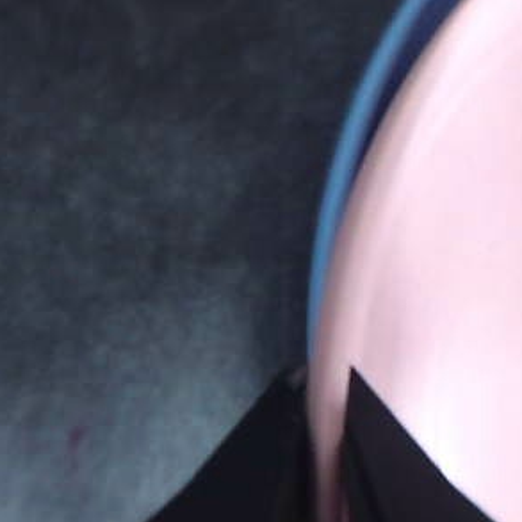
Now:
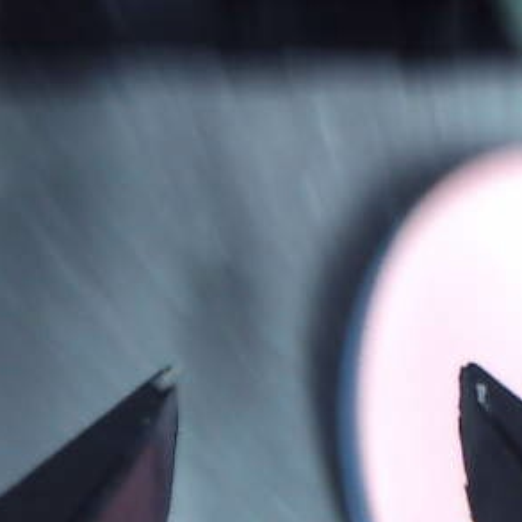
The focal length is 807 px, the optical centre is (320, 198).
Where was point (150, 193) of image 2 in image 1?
out of view
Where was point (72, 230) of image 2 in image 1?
out of view
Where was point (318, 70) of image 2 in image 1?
out of view
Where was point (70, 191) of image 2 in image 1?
out of view
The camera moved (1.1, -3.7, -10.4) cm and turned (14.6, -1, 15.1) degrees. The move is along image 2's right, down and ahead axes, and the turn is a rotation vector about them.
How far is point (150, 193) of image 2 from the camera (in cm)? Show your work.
In image 1: out of view, so can't triangulate
Depth ≈ 27.0 cm
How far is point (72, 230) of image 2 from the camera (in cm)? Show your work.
In image 1: out of view, so can't triangulate
Depth ≈ 25.5 cm
